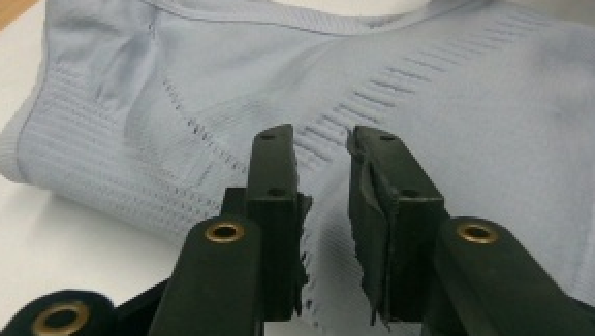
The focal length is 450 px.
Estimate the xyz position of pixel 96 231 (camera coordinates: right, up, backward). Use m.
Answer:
(-0.088, -0.028, -0.193)

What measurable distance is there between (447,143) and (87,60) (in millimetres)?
154

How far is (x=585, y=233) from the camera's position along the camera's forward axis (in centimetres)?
12.9

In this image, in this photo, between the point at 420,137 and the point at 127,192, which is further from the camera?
the point at 127,192

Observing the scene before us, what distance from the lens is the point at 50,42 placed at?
0.645 feet

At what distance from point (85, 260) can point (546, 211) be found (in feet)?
0.563

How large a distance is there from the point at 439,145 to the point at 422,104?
0.019m

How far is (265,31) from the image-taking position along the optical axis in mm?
206

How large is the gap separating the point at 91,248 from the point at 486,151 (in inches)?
6.27

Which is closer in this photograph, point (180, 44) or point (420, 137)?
point (420, 137)

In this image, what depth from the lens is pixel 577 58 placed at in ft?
0.546

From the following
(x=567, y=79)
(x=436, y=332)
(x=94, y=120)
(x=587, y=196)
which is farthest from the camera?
(x=94, y=120)

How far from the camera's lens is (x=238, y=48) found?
0.659ft

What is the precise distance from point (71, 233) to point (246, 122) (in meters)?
0.095

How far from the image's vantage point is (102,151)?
0.588ft

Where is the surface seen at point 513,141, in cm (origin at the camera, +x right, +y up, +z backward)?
(6.9, 0.9, -14.5)

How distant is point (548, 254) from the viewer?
117 millimetres

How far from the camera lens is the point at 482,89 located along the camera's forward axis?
0.158 m

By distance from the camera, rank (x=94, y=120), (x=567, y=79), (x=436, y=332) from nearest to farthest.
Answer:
(x=436, y=332) → (x=567, y=79) → (x=94, y=120)

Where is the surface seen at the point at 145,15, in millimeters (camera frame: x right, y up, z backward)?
(-70, 70, -207)

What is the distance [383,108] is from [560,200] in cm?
6.2

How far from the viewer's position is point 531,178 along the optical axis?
13.7cm

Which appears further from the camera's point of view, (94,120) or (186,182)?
(94,120)
